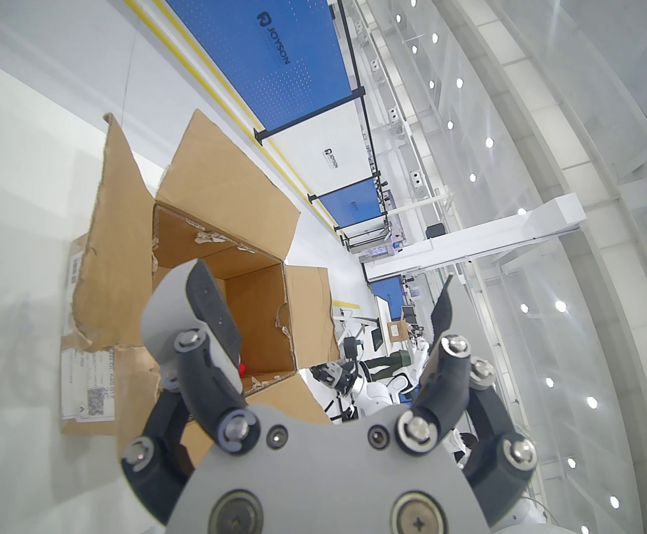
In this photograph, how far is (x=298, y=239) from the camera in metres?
3.06

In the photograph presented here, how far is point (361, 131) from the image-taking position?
2657mm

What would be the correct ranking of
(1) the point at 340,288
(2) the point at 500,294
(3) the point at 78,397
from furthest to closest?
1. (2) the point at 500,294
2. (1) the point at 340,288
3. (3) the point at 78,397

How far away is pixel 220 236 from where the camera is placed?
0.37m

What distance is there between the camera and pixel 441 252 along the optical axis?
21.917 feet

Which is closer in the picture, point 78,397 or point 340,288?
point 78,397

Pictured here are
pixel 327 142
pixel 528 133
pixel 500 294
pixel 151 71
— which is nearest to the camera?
pixel 151 71

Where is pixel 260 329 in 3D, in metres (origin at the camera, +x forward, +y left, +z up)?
(0.519, 0.153, -0.137)

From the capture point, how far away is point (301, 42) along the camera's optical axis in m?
1.72

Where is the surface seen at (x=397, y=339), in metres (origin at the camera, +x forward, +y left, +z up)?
(2.679, -0.741, -0.804)

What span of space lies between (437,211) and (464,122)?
2746 mm

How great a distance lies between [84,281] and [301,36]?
2.30m

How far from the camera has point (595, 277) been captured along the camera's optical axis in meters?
5.10

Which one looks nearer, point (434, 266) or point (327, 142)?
point (327, 142)

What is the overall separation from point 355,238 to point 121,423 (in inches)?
241.77

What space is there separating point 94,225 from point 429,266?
7332 mm

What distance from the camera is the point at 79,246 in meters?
0.29

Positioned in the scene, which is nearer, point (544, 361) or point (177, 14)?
point (177, 14)

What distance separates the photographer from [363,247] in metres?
6.44

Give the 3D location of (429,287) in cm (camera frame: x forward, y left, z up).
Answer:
(817.6, -333.6, -70.2)

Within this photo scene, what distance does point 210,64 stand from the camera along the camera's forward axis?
1.79 m

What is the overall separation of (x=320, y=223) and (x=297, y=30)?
9.254 feet

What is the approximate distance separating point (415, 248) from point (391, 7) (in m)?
8.44
